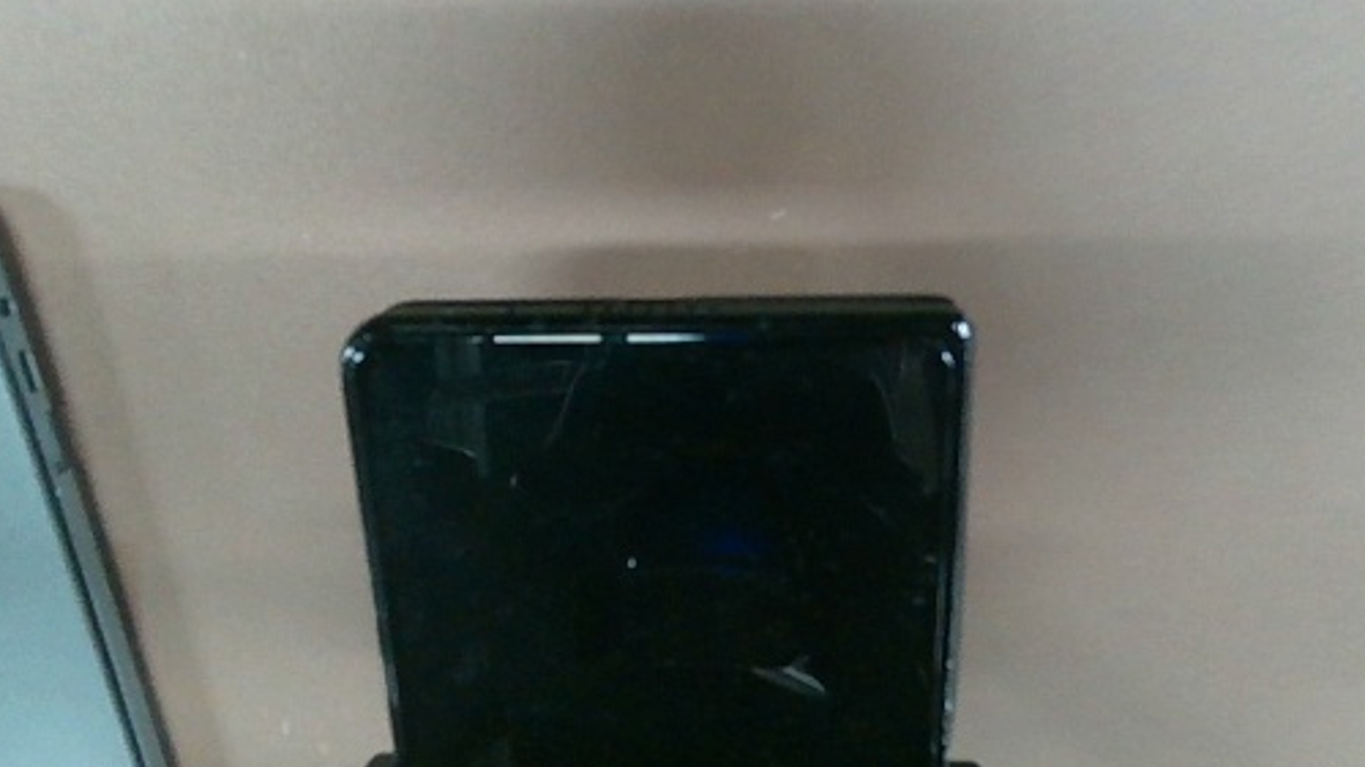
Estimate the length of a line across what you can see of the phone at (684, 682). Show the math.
Actual span ≈ 6.7 cm
Edge pixels: (389, 682), (951, 682)
Span in pixels = 951 - 389 = 562 px
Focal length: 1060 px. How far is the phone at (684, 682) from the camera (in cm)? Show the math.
Depth = focal length * actual span / span in pixels = 1060 * 6.7 / 562 = 12.6 cm
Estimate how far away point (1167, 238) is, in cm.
17.3
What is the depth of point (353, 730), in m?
0.224
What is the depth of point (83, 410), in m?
0.198
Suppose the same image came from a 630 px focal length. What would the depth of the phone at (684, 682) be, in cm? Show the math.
Depth = focal length * actual span / span in pixels = 630 * 6.7 / 562 = 7.5 cm
